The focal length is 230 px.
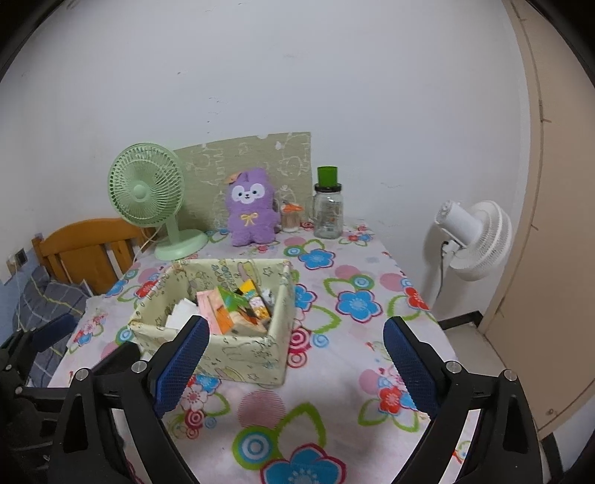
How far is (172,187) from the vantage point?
459 mm

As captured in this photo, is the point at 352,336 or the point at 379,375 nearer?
the point at 379,375

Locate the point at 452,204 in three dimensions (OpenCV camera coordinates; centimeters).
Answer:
(47.6, -15.4, 56.6)

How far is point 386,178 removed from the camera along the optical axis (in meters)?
0.670

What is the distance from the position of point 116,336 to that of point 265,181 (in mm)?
532

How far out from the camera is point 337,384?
25.1cm

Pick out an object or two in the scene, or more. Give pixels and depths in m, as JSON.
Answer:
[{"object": "white floor fan", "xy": [472, 238], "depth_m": 0.564}, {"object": "pale yellow fabric box", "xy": [241, 356], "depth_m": 0.219}, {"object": "purple plush toy", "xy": [252, 207], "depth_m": 0.579}]

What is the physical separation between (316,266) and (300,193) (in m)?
0.291

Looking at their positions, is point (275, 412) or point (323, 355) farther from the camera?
point (323, 355)

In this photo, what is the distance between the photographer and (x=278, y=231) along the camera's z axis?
0.660 metres

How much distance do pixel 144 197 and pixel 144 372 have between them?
1.651 feet

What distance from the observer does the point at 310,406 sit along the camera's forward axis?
22.6cm

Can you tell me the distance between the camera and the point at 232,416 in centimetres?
21.5

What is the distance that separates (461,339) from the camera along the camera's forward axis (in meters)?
1.012

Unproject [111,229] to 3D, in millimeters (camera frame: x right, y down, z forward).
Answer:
(-692, -97, 650)

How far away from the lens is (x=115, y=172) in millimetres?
392

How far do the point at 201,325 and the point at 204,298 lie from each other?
0.690ft

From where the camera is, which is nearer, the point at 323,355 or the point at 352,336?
the point at 323,355
